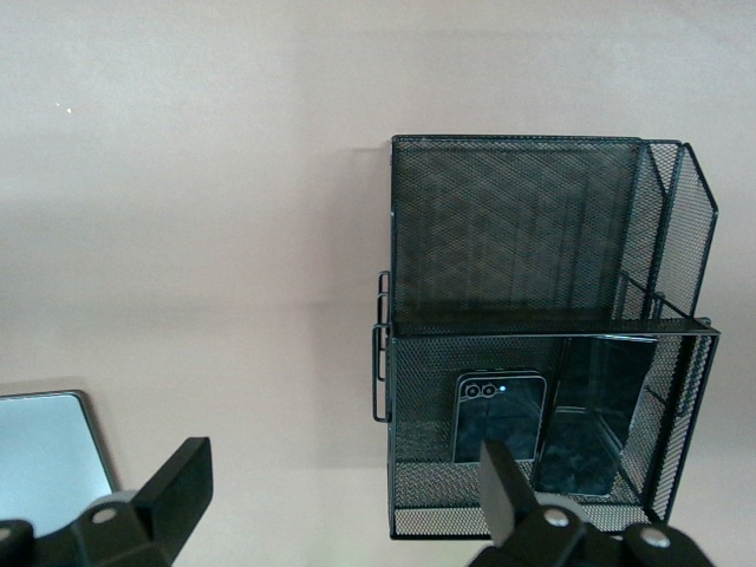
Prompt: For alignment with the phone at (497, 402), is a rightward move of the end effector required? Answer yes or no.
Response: Yes

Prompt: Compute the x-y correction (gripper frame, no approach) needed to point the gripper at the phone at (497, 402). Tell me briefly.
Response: Shift 4.2 in to the right and 2.2 in down.

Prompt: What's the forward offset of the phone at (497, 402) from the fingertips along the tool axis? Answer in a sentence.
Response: Depth-wise, along the approach, the phone at (497, 402) lies in front of the fingers by 7.7 in.

